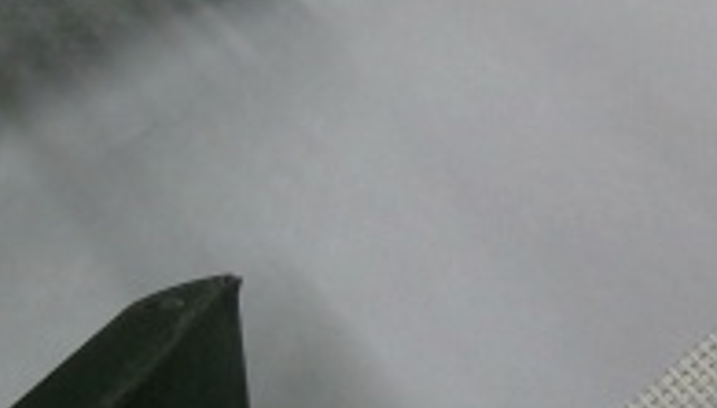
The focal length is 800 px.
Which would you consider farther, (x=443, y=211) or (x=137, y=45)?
(x=137, y=45)

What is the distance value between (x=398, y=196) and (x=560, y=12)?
0.05 metres

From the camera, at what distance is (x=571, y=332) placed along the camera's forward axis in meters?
0.10

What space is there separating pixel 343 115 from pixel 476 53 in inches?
0.96

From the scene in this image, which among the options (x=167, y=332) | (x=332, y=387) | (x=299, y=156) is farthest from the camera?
(x=299, y=156)

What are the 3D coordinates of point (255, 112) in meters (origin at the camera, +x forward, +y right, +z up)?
(0.131, -0.015, 0.014)

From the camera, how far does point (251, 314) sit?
11.2 cm

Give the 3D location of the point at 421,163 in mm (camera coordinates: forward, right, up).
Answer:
(122, 10, 6)

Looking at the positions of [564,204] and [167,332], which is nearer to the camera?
[167,332]

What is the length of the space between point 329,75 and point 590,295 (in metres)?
0.06

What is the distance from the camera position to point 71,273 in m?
0.12

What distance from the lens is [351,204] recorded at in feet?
0.39

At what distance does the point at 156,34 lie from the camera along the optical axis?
14.3 centimetres

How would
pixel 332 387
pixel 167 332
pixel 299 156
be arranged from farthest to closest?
1. pixel 299 156
2. pixel 332 387
3. pixel 167 332

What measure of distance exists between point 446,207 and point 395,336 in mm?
21

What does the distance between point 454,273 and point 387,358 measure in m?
0.01

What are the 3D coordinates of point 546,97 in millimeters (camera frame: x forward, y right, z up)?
(126, 30, 17)

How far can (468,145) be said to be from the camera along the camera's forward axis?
0.12m

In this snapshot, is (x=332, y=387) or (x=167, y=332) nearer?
(x=167, y=332)

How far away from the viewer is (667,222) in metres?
0.11

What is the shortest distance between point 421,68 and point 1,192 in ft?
0.22

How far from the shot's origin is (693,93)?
123mm

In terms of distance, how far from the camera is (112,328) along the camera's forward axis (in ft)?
0.26
